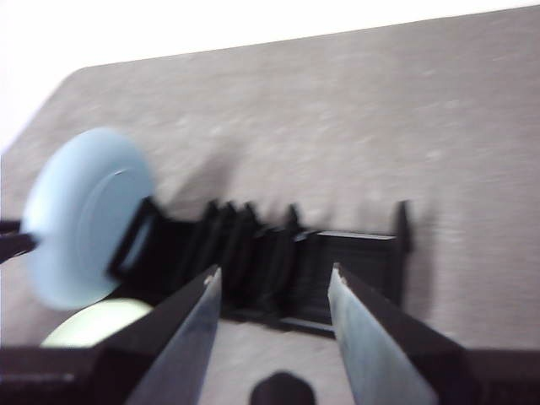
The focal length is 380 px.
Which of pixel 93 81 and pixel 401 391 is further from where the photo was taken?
pixel 93 81

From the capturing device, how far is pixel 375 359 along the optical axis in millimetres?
92

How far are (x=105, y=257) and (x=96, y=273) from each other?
2.1cm

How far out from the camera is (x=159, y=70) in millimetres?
792

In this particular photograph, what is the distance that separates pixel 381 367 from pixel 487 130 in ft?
1.451

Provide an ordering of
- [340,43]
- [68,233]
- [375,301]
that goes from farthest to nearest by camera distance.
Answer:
[340,43]
[68,233]
[375,301]

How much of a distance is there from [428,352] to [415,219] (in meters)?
0.361

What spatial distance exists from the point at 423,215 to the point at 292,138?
220 mm

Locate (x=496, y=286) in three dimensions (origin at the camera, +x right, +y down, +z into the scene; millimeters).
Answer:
(202, 78, 352)

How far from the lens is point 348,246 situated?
16.39 inches

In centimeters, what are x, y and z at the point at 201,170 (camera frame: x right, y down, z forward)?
(-11.4, -4.6, 57.4)

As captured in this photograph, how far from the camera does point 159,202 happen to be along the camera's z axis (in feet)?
1.858

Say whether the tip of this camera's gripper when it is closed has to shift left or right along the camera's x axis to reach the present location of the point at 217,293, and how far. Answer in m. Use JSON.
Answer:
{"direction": "left", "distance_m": 0.020}

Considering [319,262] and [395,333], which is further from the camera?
[319,262]

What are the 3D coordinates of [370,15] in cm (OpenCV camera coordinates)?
(15.5, -30.7, 63.1)

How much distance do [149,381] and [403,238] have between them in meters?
0.287

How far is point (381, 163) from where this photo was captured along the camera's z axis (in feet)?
1.554

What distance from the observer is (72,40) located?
2.851 feet

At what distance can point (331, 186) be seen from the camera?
47.9 cm

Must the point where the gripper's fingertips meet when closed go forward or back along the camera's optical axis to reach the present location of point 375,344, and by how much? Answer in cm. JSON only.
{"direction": "back", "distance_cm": 3.1}

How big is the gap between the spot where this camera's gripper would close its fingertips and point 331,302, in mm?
19

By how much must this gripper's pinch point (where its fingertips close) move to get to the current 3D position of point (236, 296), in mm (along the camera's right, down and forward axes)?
(-44, 72, 284)

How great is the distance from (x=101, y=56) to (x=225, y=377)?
79.7 cm

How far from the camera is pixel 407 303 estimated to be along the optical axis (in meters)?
0.369

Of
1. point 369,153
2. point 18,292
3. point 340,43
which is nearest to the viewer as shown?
point 369,153

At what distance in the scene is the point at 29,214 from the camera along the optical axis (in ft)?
1.040
